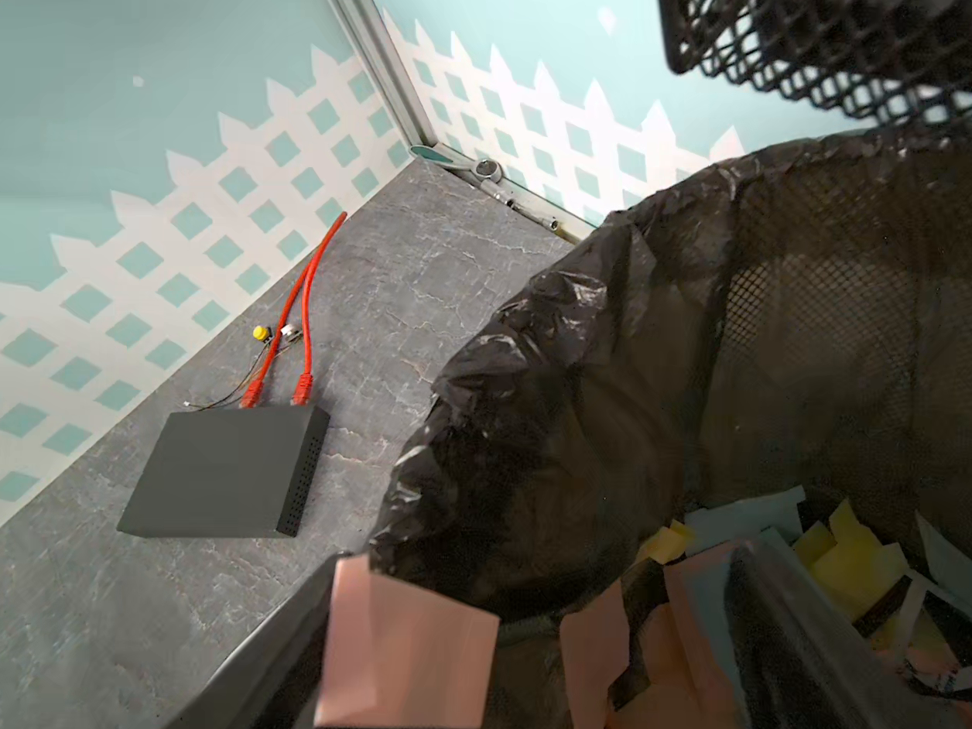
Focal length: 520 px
In the wrist cam, what up/down offset separates the end effector's pointing axis from the pink sticky note located at (593,630)?
a) 0.136 meters up
b) 0.136 meters down

b)

Given the gripper's current pointing direction, how far ahead of the fingertips is the pink sticky note located at (593,630)?
a) 0.080 meters
b) 0.046 meters
c) 0.027 meters

a)

Need the left-right offset of the pink sticky note located at (593,630) wrt the fingertips. Use metres.

0.018 meters to the right

